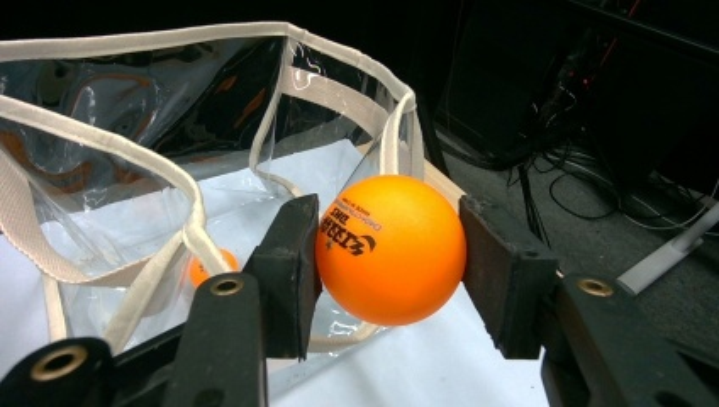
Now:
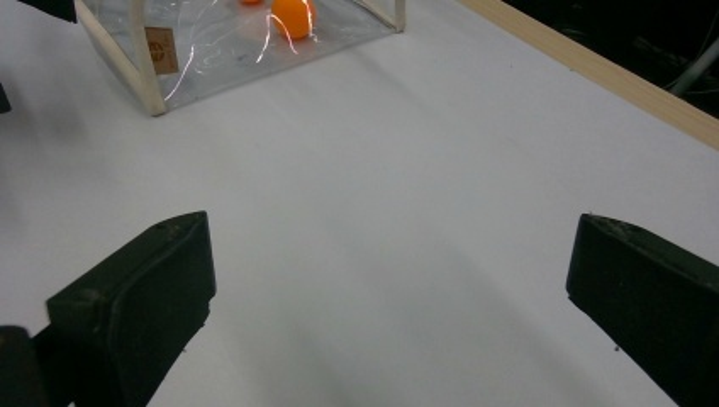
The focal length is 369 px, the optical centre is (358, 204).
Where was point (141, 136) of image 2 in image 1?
out of view
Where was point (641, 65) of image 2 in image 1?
[653, 196]
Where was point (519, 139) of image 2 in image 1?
out of view
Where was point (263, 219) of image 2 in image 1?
out of view
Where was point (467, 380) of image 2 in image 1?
out of view
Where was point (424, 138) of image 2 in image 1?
out of view
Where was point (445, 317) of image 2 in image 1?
out of view
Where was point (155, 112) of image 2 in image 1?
out of view
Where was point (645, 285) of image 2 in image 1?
on the gripper
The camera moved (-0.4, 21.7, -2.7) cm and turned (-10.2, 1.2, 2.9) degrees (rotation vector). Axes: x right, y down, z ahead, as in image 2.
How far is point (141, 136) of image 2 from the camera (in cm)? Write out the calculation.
In image 1: out of view, so can't triangulate
Depth by eye ≈ 25.7 cm
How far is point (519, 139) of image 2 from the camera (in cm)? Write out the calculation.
In image 1: out of view, so can't triangulate
Depth by eye ≈ 28.4 cm
